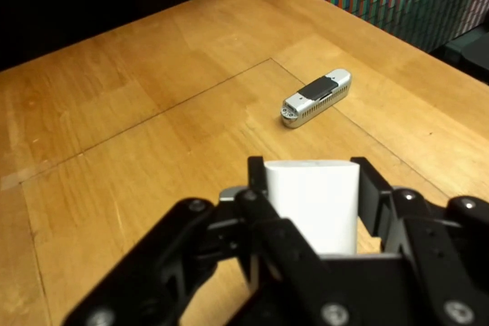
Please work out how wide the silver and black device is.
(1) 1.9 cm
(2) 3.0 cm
2
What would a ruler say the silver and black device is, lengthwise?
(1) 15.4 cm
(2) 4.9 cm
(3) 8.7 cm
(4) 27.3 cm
3
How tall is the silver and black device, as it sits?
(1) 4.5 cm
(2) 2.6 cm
2
